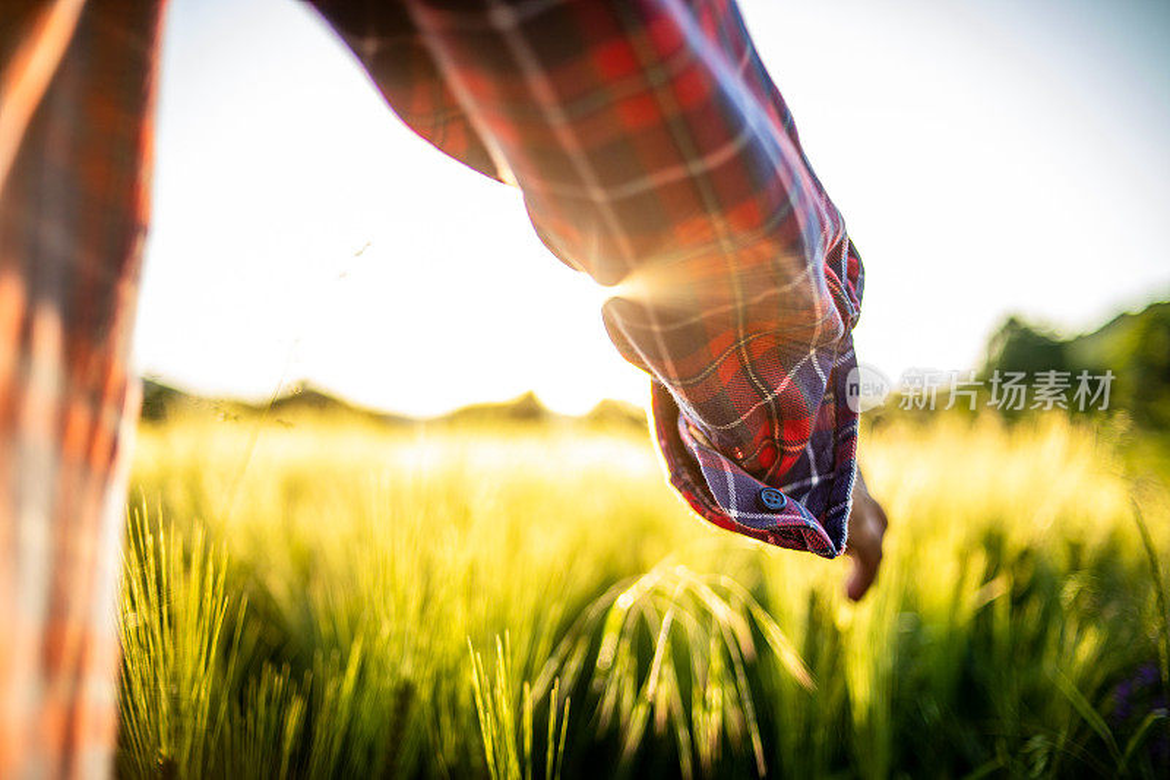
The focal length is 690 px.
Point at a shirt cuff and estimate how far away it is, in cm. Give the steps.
Position in the image: (781, 496)
Edge pixels: (667, 467), (851, 479)
Apparent size = √((851 − 667)² + (479 − 467)²) = 184 px
Actual size ≈ 11.0 cm
Depth = focal length × actual size ÷ apparent size = 690 × 11.0 ÷ 184 = 41.2 cm
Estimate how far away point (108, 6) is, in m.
0.28
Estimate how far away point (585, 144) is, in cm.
29.2
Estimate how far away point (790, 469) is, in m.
0.40
